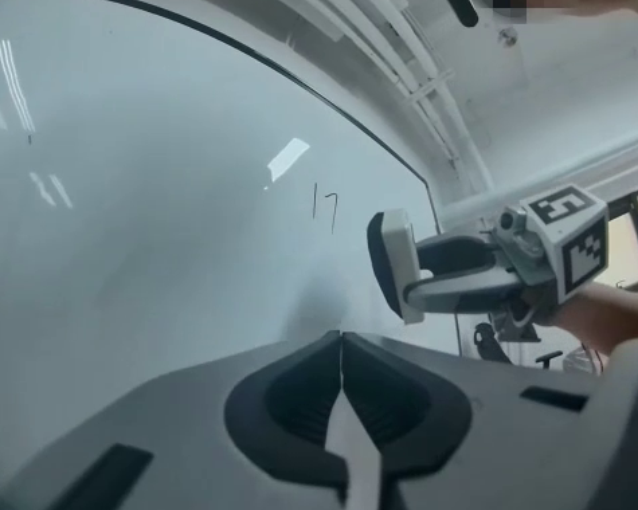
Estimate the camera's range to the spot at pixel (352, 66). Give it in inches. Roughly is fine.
The depth is 51 in.
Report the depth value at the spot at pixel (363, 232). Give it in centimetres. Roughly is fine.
It's about 31 cm away.
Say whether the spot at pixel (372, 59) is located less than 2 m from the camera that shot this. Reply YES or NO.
YES
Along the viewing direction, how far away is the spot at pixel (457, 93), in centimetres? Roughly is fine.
I'd estimate 148 cm.
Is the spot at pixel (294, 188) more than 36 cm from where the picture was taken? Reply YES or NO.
NO
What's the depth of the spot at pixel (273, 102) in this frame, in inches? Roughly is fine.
Roughly 10 in.
